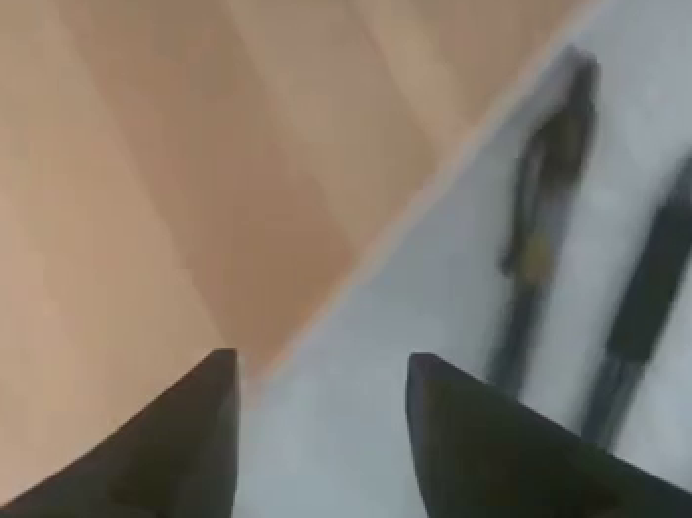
| the black pen seen at <645, 309> horizontal offset from tool tip | 8 cm to the right |
| approach-axis distance from the gripper tips to the black pen seen at <645, 309> | 5 cm |
